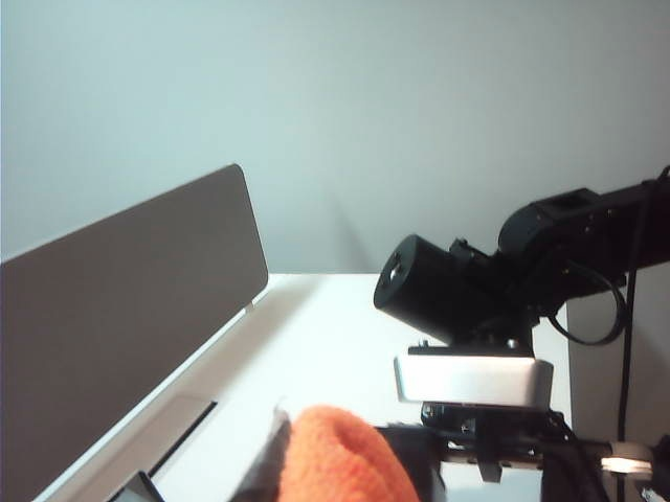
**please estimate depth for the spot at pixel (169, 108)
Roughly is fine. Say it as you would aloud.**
one thousand four hundred seventy-nine millimetres

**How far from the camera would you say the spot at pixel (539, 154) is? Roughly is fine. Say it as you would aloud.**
one thousand one hundred ninety-four millimetres

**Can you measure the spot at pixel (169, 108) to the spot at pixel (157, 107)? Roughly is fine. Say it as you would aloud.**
forty-one millimetres

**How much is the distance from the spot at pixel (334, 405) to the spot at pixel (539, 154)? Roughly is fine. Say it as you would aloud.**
eight hundred twenty-three millimetres

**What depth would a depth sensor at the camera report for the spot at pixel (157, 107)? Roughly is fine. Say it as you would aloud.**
one thousand four hundred eighty-eight millimetres

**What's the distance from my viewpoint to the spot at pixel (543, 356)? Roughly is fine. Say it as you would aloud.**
eight hundred one millimetres

